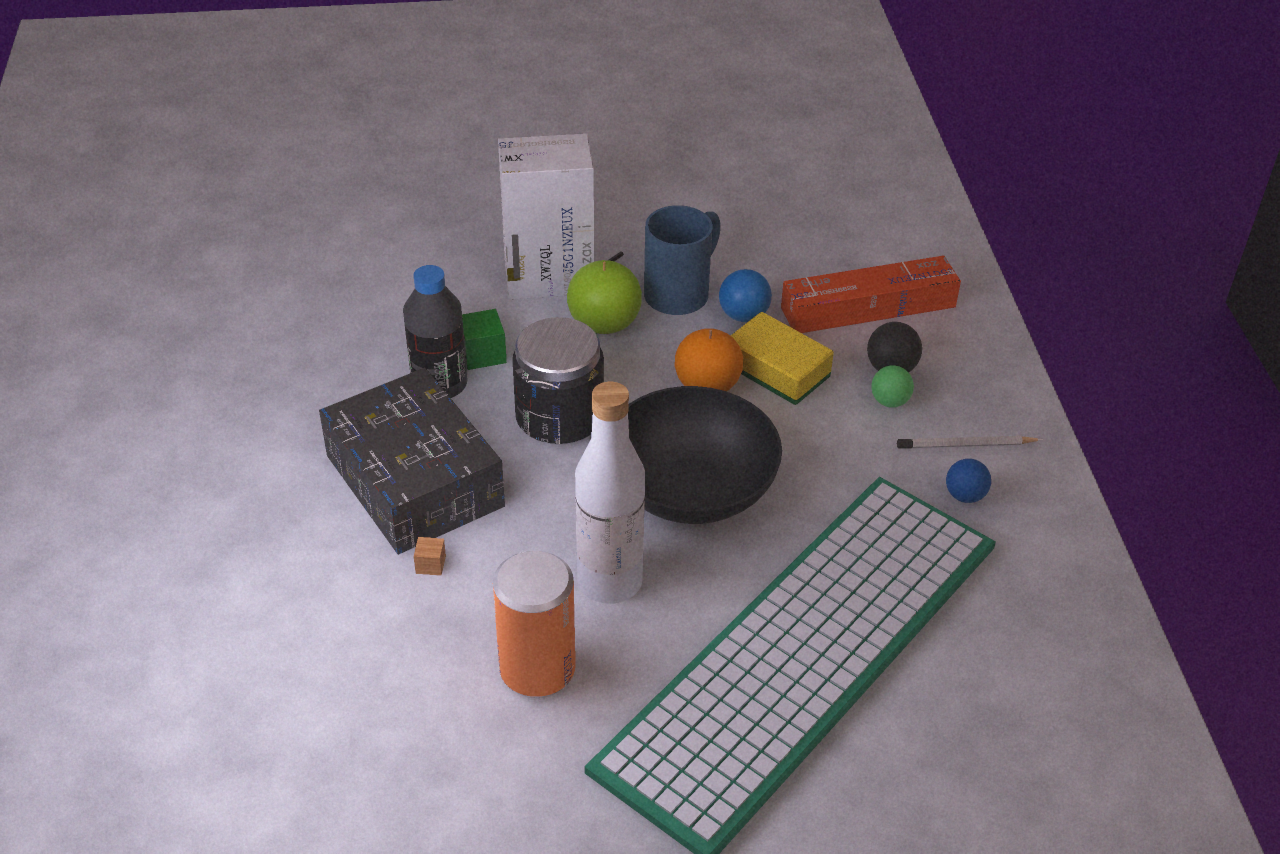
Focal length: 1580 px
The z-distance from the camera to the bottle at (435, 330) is 5.1 feet.
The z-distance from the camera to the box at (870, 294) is 5.5 feet.
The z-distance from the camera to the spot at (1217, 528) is 8.0 feet.
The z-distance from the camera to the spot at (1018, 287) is 9.3 feet.
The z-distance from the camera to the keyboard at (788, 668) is 4.5 feet.
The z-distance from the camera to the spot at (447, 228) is 6.0 feet.
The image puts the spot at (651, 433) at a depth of 5.1 feet.
